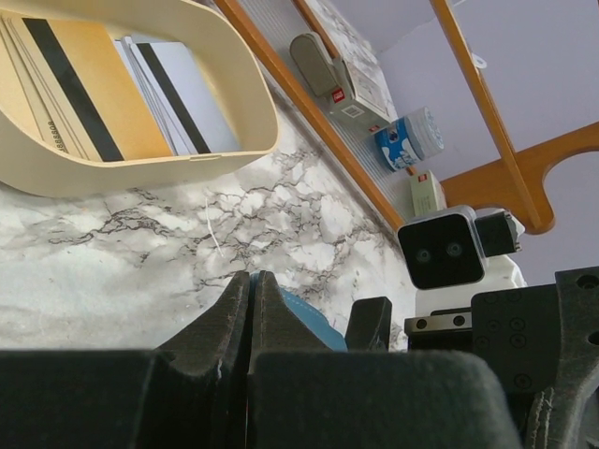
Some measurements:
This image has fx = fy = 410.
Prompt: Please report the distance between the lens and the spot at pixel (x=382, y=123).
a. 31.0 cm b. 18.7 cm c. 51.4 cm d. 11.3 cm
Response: c

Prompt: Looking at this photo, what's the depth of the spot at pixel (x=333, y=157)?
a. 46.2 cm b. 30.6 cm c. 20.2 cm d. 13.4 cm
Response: a

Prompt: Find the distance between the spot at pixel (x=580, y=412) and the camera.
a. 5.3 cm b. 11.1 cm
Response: b

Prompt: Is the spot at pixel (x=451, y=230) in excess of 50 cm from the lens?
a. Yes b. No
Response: b

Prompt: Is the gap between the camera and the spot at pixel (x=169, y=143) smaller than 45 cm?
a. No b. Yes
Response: b

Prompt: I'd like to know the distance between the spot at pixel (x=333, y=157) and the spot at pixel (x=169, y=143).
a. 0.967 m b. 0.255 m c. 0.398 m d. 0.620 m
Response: b

